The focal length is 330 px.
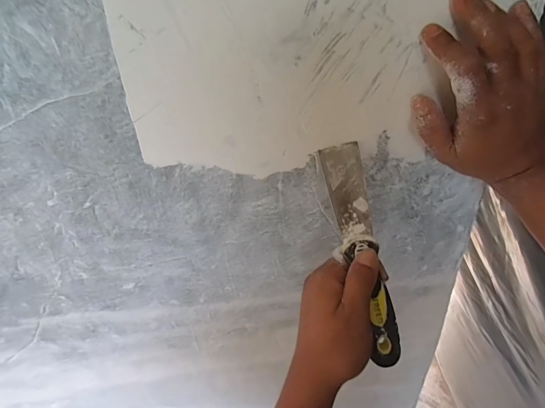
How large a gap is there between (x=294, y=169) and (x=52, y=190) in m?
0.230

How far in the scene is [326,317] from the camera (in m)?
0.276

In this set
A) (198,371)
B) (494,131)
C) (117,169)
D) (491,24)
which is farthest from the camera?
(198,371)

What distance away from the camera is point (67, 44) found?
244 mm

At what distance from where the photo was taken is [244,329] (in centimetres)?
47.0

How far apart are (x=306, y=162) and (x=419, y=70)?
0.125 metres

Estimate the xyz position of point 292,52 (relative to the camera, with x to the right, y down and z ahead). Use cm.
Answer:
(1.6, -12.2, 25.8)

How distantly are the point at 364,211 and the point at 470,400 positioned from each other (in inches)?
47.37

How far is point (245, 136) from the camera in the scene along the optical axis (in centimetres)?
30.0

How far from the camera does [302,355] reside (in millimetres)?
291

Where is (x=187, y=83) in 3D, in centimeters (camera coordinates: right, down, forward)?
(-6.9, -9.8, 26.7)

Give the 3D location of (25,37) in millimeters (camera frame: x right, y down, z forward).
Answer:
(-179, -121, 240)

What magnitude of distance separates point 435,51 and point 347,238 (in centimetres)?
16.8

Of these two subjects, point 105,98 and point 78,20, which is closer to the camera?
point 78,20

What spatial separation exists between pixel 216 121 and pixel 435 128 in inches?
7.37

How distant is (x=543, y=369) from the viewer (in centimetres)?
63.1

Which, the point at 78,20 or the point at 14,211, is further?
the point at 14,211

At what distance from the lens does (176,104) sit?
0.277 meters

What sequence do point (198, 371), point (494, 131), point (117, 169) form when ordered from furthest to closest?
point (198, 371)
point (117, 169)
point (494, 131)

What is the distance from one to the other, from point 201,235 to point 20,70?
21.0cm

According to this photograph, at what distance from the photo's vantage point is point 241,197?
0.339 m

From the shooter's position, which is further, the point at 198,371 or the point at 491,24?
the point at 198,371

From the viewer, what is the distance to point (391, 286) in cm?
43.7
